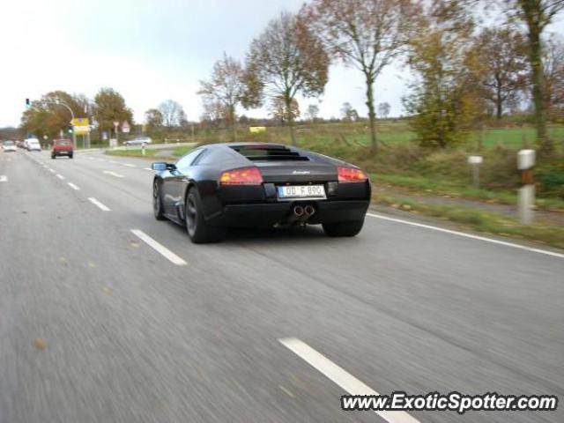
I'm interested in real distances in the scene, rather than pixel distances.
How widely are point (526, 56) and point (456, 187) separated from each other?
337cm

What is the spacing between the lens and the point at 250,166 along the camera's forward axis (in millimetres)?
6418

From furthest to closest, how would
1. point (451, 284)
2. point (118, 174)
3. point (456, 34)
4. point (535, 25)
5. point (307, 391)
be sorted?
point (118, 174)
point (456, 34)
point (535, 25)
point (451, 284)
point (307, 391)

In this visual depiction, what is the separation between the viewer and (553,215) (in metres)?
9.55

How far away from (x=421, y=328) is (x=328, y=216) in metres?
2.96

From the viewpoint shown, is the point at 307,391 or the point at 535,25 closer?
the point at 307,391

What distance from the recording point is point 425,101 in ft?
54.9

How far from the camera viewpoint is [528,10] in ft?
39.2

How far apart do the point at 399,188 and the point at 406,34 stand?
5517 millimetres

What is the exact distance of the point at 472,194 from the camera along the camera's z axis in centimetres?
1203

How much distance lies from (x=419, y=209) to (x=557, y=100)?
4.97m

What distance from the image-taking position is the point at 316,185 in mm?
6543

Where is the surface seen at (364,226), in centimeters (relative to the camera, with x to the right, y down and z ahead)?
(120, 21, 853)

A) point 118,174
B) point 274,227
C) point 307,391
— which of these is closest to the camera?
point 307,391

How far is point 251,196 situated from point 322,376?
3449mm

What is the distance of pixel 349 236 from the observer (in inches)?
294

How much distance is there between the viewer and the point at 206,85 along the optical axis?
1347 inches

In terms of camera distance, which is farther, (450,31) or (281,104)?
(281,104)

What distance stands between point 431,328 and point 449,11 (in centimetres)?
1065

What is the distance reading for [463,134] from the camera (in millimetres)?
16672

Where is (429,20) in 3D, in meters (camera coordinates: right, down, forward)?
(4.14, -5.35, 16.36)

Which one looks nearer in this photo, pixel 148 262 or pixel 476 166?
pixel 148 262

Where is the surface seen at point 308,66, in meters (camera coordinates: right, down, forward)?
(0.97, -5.22, 21.00)
